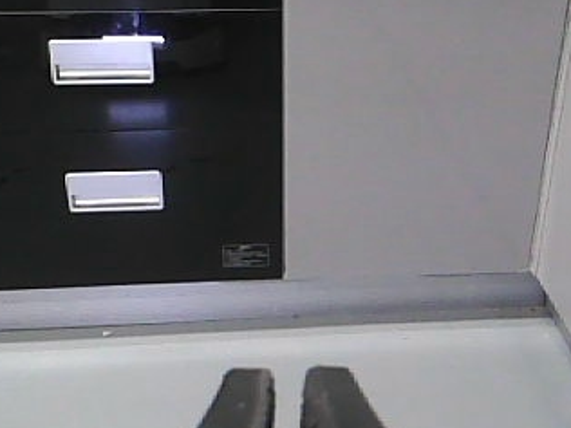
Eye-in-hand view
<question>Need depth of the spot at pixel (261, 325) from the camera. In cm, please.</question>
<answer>Roughly 172.6cm.</answer>
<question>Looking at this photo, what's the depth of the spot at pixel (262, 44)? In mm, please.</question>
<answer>It's roughly 1463mm from the lens.</answer>
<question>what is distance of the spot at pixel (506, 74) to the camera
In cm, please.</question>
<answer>Estimated at 151.2cm.</answer>
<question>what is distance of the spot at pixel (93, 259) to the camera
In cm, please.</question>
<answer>164.2cm, roughly.</answer>
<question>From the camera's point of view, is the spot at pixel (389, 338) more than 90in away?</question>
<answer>no</answer>
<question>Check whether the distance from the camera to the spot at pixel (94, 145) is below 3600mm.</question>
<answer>yes</answer>
